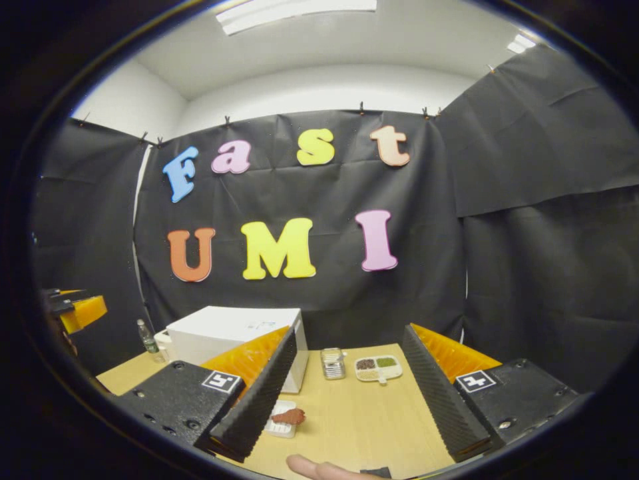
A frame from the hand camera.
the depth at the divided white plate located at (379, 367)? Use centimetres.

61.3 centimetres

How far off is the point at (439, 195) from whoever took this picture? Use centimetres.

93.0 centimetres

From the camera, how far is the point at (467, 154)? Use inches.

30.4 inches

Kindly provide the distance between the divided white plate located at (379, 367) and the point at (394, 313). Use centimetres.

35.2 centimetres

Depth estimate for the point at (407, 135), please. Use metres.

0.982 metres

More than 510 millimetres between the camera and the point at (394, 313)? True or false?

true

